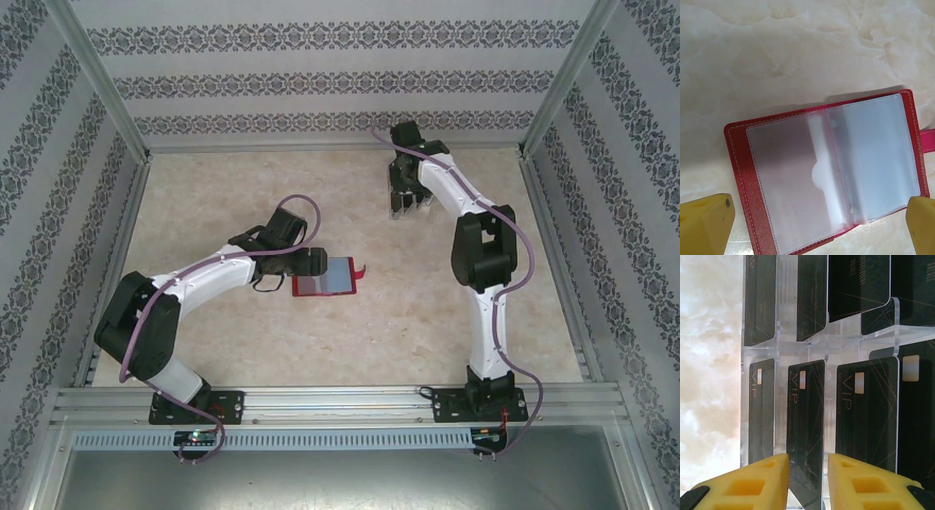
[INFO] estimated depth of the surface at (780, 246): 5.8 inches.
[INFO] the surface at (695, 239) distance from lens: 2.7 inches.
[INFO] depth reading for the surface at (910, 245): 7.3 inches.
[INFO] straight-line distance the surface at (934, 221) to the surface at (695, 239): 3.2 inches.
[INFO] nearer to lens (the surface at (896, 123) / the surface at (934, 221)): The surface at (934, 221).
[INFO] the surface at (714, 154) observed depth: 5.9 inches.
[INFO] depth of the surface at (930, 228): 2.9 inches.
